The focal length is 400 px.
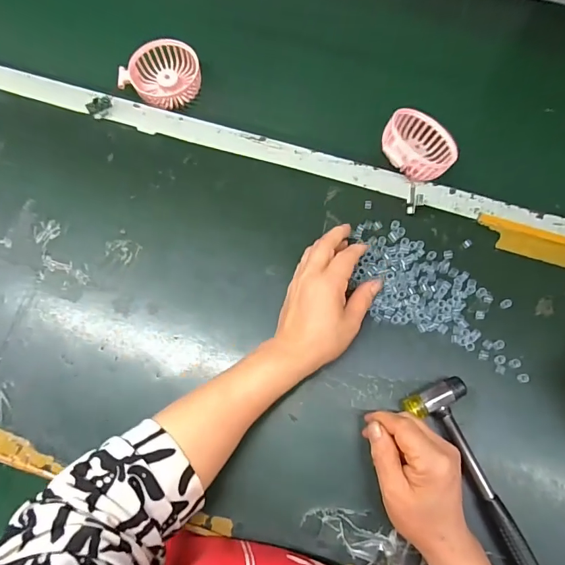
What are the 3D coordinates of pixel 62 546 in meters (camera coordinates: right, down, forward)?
(-0.135, 0.163, 0.240)

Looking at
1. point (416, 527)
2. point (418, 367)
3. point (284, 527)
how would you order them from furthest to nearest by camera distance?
1. point (418, 367)
2. point (284, 527)
3. point (416, 527)

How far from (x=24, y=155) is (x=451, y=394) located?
0.558 metres

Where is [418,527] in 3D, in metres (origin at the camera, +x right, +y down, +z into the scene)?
(0.114, 0.204, 0.319)

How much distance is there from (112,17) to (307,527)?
0.807 meters

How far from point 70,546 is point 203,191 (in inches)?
14.35

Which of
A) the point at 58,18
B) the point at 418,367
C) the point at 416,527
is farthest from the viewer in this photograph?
the point at 58,18

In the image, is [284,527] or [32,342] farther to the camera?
[32,342]

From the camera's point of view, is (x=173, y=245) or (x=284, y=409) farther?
(x=173, y=245)

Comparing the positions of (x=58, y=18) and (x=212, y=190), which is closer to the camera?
(x=212, y=190)

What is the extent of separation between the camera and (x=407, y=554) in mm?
360

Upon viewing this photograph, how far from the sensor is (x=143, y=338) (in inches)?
17.16

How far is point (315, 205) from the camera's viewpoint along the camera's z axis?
0.469 meters

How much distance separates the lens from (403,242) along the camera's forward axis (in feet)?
1.471

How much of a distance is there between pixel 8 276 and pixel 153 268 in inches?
6.38

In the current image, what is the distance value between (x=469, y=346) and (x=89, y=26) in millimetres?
750

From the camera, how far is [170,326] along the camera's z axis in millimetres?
440

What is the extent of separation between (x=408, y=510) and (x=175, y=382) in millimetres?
253

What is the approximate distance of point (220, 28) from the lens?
30.33 inches

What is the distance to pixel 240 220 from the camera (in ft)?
1.557

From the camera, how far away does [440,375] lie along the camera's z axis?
0.410 metres

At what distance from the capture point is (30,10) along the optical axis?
0.654 metres

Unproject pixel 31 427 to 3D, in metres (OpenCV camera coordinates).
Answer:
(-0.257, 0.150, 0.412)
